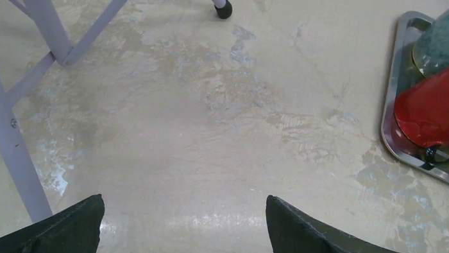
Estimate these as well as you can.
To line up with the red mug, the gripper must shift right.
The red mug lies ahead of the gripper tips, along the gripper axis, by 176 millimetres.
